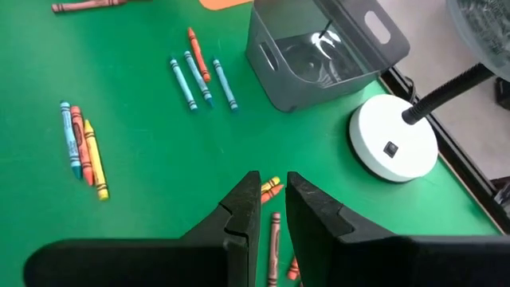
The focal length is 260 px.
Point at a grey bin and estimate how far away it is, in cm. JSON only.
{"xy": [319, 53], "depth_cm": 41.8}
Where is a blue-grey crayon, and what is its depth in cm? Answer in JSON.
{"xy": [174, 64], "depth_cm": 33.8}
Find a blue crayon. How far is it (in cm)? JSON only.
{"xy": [64, 104], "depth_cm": 28.3}
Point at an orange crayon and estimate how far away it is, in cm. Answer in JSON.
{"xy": [76, 119], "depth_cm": 28.0}
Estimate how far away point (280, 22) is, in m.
0.376
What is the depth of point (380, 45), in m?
0.381
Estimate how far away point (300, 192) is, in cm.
8.5
